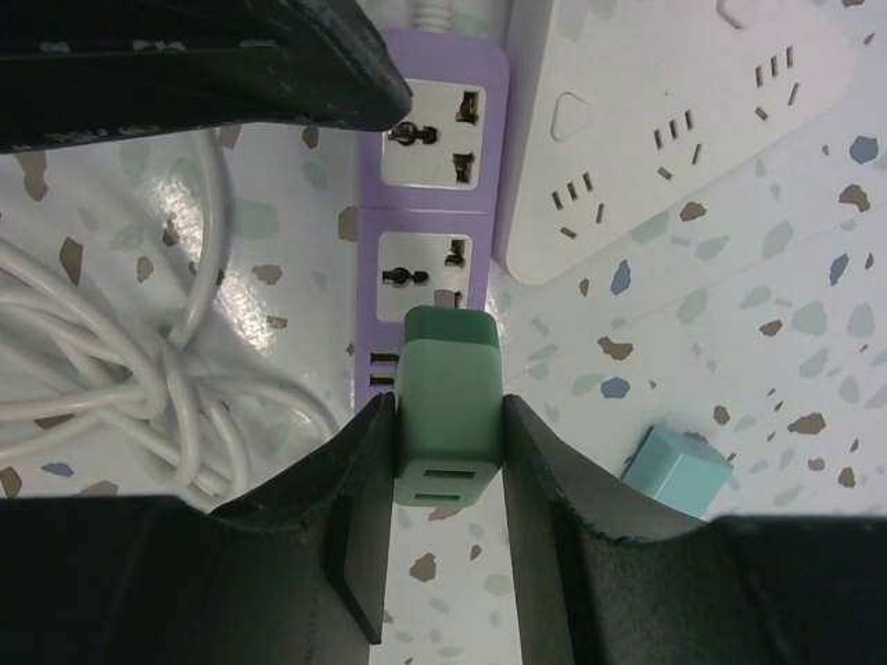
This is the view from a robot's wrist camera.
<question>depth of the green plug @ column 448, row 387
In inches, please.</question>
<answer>5</answer>
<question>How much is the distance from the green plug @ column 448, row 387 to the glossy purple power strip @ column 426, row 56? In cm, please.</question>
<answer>11</answer>
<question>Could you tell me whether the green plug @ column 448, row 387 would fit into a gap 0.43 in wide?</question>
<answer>No.</answer>
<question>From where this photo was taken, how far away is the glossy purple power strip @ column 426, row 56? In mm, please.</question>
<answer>171</answer>
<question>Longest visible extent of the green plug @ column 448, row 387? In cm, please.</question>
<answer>5</answer>
